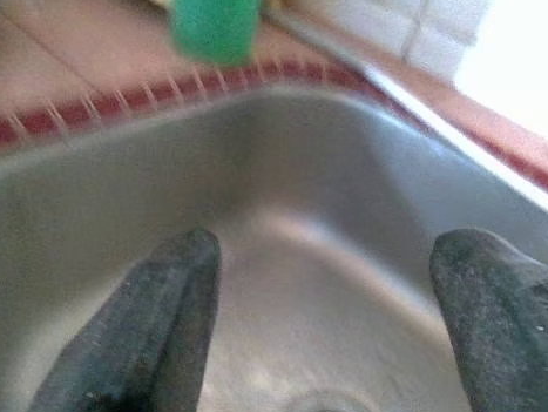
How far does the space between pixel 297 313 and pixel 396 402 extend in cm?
9.9

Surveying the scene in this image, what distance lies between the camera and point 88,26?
332 millimetres

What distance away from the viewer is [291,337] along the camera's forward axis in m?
0.361

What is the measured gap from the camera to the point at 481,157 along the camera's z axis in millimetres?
316

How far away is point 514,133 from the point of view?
1.158ft

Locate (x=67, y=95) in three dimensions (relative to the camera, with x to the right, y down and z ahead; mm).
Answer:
(-112, -60, 260)

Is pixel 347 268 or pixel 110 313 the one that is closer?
pixel 110 313

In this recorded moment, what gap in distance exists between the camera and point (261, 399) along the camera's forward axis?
317 millimetres

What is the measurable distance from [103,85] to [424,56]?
269 mm

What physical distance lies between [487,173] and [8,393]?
33.2 centimetres

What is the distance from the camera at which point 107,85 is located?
27.7 cm

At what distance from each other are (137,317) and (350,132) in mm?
321

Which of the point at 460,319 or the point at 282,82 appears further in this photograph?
the point at 282,82

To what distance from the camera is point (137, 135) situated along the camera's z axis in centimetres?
28.3

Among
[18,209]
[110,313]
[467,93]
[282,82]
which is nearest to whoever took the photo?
[110,313]

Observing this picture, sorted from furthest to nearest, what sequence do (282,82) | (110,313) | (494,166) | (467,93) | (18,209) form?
(467,93)
(282,82)
(494,166)
(18,209)
(110,313)

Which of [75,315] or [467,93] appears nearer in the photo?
[75,315]

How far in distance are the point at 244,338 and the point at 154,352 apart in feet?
0.990

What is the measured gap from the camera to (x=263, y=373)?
33.2 cm

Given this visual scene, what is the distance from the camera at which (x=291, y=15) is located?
1.390 feet

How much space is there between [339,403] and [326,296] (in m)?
0.093

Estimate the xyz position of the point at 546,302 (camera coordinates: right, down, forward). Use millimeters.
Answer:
(38, 13, 64)

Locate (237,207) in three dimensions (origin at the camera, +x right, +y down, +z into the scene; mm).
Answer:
(-30, 1, 396)
